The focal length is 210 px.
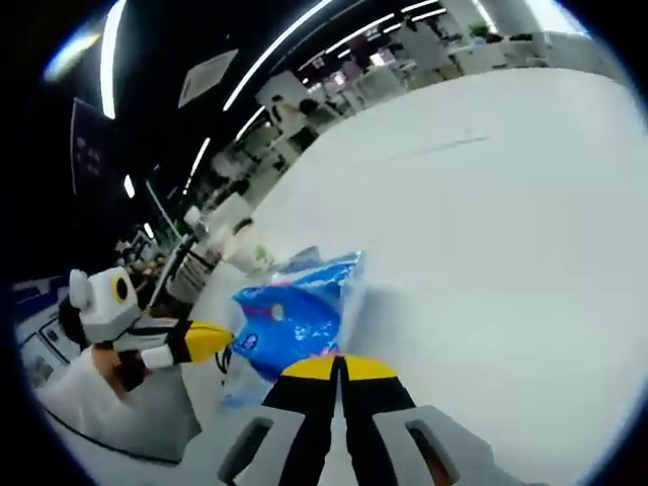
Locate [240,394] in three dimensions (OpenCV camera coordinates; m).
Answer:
(-0.097, 0.148, 0.170)

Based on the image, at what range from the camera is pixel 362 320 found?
0.193m

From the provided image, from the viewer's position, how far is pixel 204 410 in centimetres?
23.3

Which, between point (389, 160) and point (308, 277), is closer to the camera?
point (308, 277)

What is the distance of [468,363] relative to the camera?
0.366 ft

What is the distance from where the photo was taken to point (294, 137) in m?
3.002

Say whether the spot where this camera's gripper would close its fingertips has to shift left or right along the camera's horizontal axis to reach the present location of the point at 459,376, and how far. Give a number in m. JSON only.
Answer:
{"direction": "right", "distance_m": 0.074}

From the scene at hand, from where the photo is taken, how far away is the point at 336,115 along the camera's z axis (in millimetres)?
2391

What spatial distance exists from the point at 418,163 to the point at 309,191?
283 millimetres

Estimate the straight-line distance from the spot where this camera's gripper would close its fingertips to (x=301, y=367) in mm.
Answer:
49

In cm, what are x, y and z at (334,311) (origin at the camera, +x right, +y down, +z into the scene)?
(0.0, 4.2, 14.7)

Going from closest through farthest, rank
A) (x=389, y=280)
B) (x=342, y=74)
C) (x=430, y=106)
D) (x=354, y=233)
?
(x=389, y=280), (x=354, y=233), (x=430, y=106), (x=342, y=74)

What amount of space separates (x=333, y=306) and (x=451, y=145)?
30.8 cm

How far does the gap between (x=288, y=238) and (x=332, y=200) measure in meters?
0.111

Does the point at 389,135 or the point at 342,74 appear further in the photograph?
the point at 342,74

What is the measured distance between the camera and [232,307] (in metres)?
0.380

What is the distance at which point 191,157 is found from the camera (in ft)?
11.414

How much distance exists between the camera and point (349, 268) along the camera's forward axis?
15.6 centimetres

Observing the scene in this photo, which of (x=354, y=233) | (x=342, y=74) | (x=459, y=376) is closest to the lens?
(x=459, y=376)

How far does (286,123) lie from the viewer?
279.5 cm

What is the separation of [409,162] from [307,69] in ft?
11.643

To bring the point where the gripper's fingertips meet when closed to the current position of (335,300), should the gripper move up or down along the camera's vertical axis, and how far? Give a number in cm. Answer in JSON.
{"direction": "up", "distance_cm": 2.2}

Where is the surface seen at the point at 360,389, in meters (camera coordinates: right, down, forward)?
(0.010, 0.053, 0.070)

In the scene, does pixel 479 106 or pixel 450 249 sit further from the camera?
pixel 479 106

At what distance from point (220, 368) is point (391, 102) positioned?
0.952 meters

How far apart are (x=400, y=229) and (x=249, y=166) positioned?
4597mm

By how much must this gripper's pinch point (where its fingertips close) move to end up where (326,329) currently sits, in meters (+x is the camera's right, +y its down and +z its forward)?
(-0.017, 0.000, 0.018)
